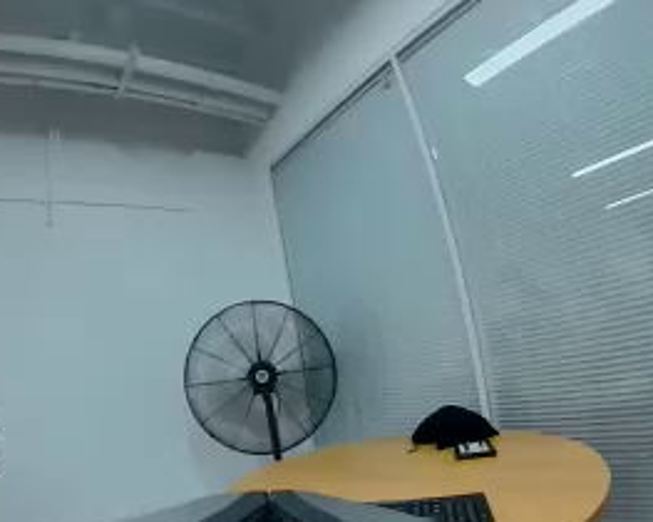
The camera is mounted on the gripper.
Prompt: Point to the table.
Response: (535, 476)

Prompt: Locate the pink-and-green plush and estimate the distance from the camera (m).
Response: I'd need a view that shows the pink-and-green plush, and this one doesn't.

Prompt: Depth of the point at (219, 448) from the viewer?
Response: 1.85m

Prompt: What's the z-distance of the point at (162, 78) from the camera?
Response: 1.95m

